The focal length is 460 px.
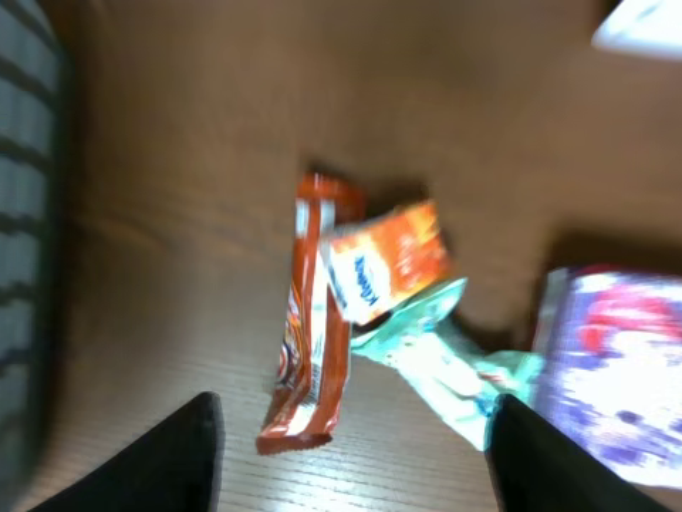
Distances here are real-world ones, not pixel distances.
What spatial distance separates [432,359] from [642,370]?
4.66 inches

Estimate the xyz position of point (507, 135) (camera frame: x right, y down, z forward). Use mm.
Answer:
(114, -82, 311)

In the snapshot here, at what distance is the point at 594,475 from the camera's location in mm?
61

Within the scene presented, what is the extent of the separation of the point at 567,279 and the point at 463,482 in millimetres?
159

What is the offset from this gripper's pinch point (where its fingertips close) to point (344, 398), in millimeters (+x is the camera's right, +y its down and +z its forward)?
(1, 63, 218)

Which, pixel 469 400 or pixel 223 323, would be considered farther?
pixel 223 323

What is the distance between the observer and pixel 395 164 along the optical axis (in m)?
0.310

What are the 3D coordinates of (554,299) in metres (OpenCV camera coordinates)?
(0.133, 0.027, 0.284)

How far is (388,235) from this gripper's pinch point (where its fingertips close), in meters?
0.179

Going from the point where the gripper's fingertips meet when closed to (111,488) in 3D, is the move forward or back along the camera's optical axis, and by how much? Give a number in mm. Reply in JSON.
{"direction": "back", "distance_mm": 36}

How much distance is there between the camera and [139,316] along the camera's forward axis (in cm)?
30.7

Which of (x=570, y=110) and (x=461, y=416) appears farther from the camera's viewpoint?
(x=570, y=110)

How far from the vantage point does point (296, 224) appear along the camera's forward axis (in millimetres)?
284

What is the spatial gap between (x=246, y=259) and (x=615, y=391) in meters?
0.238

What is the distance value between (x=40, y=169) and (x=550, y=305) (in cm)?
31.3

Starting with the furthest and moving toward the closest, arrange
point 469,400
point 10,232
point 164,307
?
point 164,307 → point 469,400 → point 10,232

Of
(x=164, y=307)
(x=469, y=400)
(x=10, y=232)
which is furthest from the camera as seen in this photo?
(x=164, y=307)

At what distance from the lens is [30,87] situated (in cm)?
24.3

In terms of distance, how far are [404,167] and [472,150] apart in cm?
4.8

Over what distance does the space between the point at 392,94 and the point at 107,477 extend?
28.9cm

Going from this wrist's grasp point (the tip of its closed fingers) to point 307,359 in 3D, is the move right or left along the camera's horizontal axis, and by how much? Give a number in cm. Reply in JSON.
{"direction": "left", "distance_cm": 2.2}

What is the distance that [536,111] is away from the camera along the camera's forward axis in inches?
12.27

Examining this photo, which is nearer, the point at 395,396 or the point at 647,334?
the point at 647,334

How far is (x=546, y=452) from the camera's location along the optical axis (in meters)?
0.068

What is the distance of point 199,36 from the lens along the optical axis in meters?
0.303

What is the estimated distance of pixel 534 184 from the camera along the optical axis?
31.3cm

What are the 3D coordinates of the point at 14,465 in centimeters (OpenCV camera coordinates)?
(-19.3, 12.4, 27.5)
